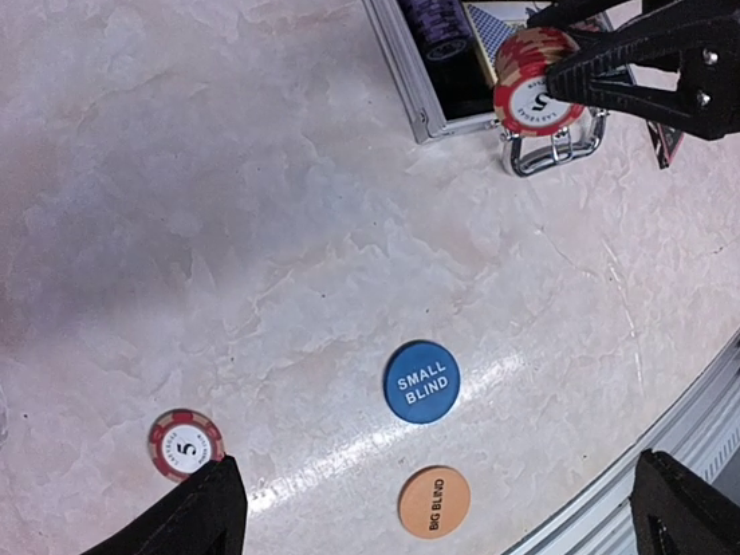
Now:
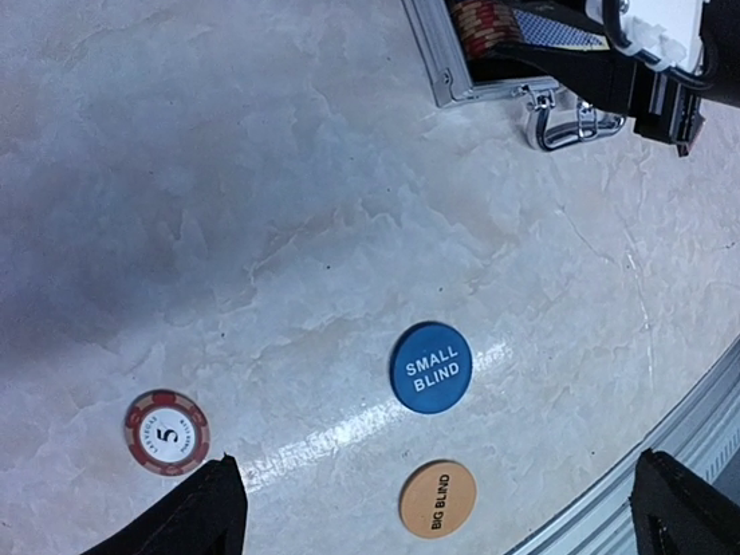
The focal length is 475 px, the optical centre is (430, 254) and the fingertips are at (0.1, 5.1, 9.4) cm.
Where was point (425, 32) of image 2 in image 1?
[402, 76]
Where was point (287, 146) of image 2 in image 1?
[281, 190]
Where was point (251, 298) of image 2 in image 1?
[256, 326]
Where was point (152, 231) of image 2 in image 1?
[165, 270]
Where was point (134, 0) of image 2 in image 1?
[137, 63]
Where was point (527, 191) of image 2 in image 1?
[506, 215]
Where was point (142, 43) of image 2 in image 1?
[147, 102]
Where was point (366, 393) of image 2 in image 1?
[363, 407]
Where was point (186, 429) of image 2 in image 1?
[202, 443]
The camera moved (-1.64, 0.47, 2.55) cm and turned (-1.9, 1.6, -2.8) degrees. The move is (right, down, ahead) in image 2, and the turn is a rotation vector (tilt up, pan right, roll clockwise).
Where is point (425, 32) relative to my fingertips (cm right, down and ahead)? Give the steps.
Match in image 1: (402, 76)
Lens distortion: large, but it has little effect on this depth
Without the rotation = (402, 76) rotated by (1.9, -1.6, 2.8) degrees = (397, 56)
Disparity in x = 397 - 425 = -28 px
Pixels from centre = 397 - 430 = -33 px
Depth = (focal length * move right - pixels from centre * move ahead) / disparity = (475 * (-1.64) - (-33) * 2.55) / (-28) = (-779 - (-84.15)) / (-28) = -694.85 / (-28) = 24.8 cm
Right of the camera: about -0.3 cm
Down from the camera: about -12.5 cm
From the fingertips = (right, down, depth) - fingertips = (-0.3, -12.5, 24.8) - (0.1, 5.1, 9.4) = (-0.4, -17.6, 15.4) cm
Between the fingers? no
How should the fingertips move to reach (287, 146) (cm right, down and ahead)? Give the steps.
Match in image 1: (281, 190)
Lens distortion: small
Without the rotation = (281, 190) rotated by (1.9, -1.6, 2.8) degrees = (269, 166)
Disparity in y = 166 - 146 = 20 px
Pixels from centre = 166 - 254 = -88 px
Depth = (focal length * move down - pixels from centre * move ahead) / disparity = (475 * 0.47 - (-88) * 2.55) / 20 = (223.25 - (-224.4)) / 20 = 447.65 / 20 = 22.4 cm
Right of the camera: about -7.1 cm
Down from the camera: about -5.3 cm
From the fingertips = (right, down, depth) - fingertips = (-7.1, -5.3, 22.4) - (0.1, 5.1, 9.4) = (-7.2, -10.4, 13.0) cm
Between the fingers? no
